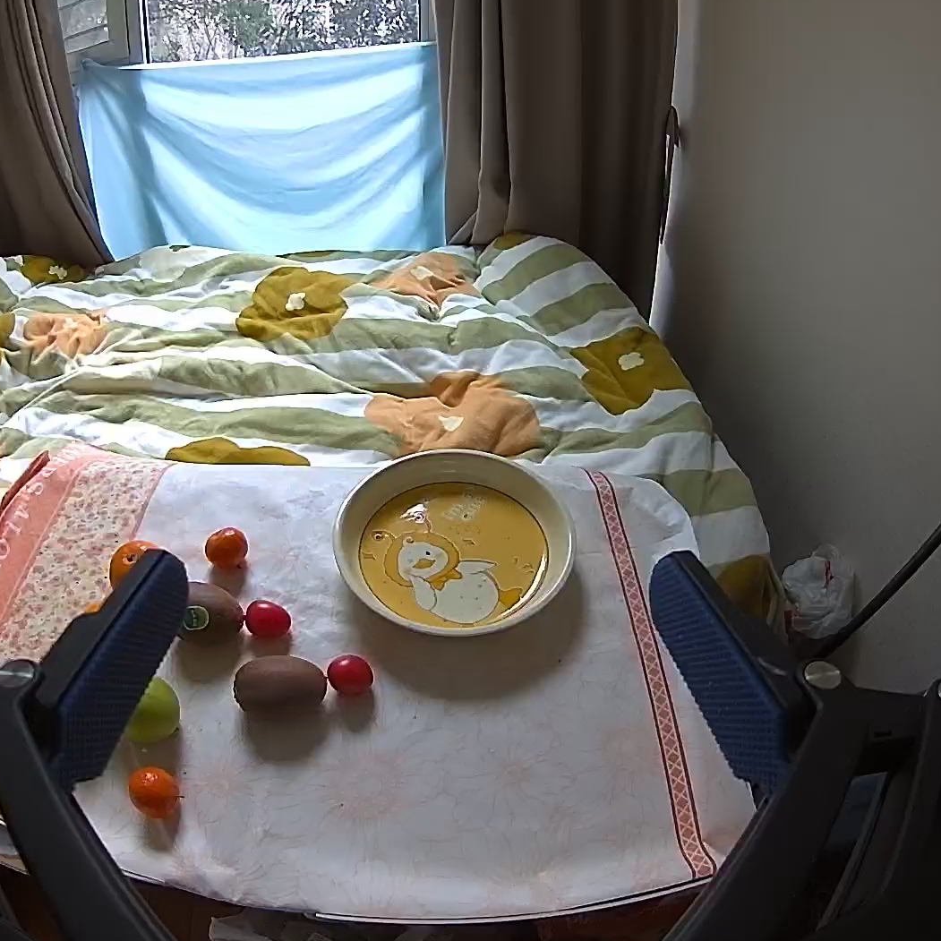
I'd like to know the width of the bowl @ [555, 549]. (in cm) 19.6 cm
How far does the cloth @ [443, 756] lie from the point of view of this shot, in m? 0.315 m
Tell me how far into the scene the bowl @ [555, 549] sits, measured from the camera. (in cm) 44.0 cm
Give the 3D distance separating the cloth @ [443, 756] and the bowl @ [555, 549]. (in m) 0.196 m
